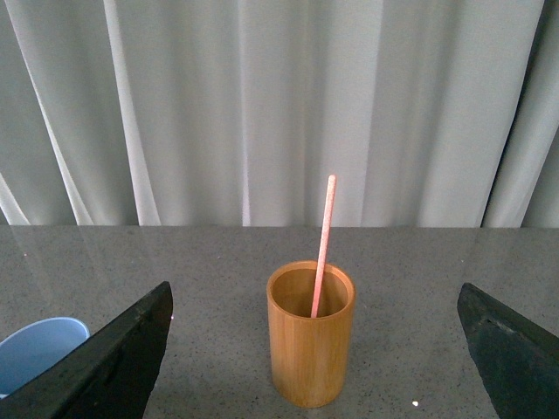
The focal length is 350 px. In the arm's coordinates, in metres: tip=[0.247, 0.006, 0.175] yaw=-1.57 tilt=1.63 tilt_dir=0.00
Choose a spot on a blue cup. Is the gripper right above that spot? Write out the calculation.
Blue cup: pixel (30, 351)
Spot straight below the gripper: below the picture
Offset right in the picture ≈ -0.237 m
Offset up in the picture ≈ 0.141 m
Picture right, in the arm's axes = (cos(yaw), sin(yaw)) = (cos(-1.57), sin(-1.57)) = (0.001, -1.000)
Picture up, in the arm's axes = (-sin(yaw), cos(yaw)) = (1.000, 0.001)
Move = offset right × picture right + offset up × picture up = -0.237 × (0.001, -1.000) + 0.141 × (1.000, 0.001) = (0.141, 0.237) m
Goal = tip + move = (0.247, 0.006) + (0.141, 0.237) = (0.388, 0.243) m
Distance to move = √(0.141² + 0.237²) = 0.276 m
Lined up (within 0.02 m)? 0.276 ≥ 0.02, so no
